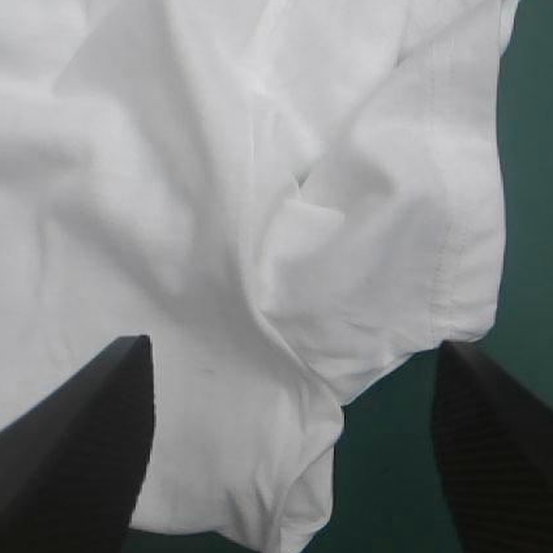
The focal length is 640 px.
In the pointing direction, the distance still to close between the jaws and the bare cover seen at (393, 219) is 10.8 centimetres.
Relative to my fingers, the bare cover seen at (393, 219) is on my right.
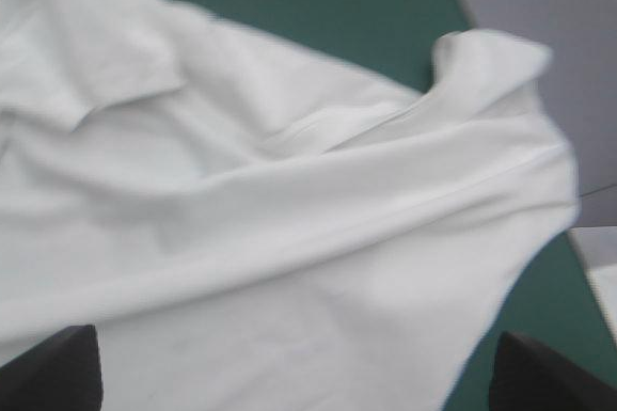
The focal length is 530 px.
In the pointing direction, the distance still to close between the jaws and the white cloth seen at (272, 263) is 21.6 centimetres.
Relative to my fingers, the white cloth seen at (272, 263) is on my left.
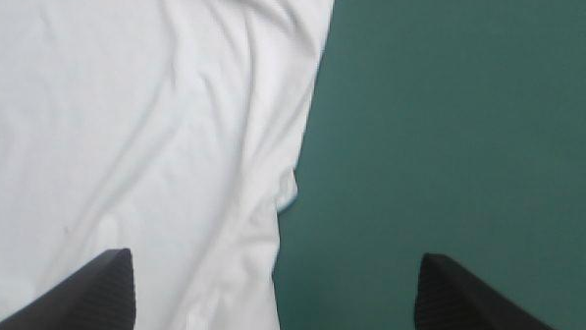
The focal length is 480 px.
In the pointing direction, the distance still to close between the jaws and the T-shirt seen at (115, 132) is 28.9 centimetres.
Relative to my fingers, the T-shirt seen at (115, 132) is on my left.
